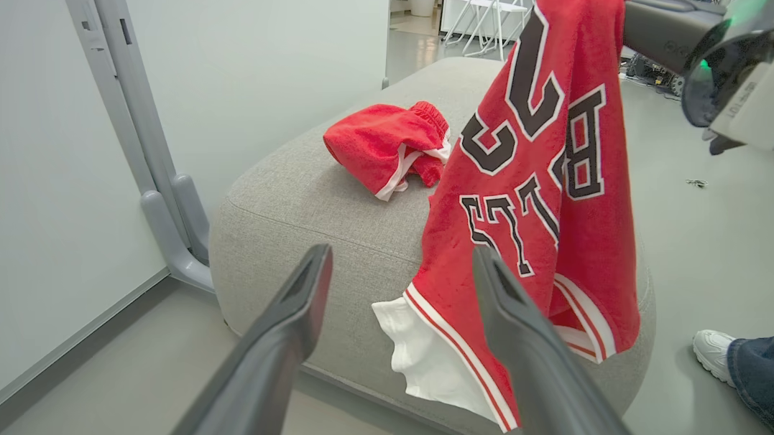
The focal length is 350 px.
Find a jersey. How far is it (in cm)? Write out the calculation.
Position in the image: (543, 205)
Endpoints: (448, 158), (636, 253)
Span in pixels = sqrt((636 - 448)^2 + (253 - 158)^2) = 211 px
Physical span: about 14.2 cm
Depth = focal length * physical span / span in pixels = 350 * 14.2 / 211 = 23.6 cm
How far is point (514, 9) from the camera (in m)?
2.973
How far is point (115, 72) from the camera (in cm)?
50.9
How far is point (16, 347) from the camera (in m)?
0.468
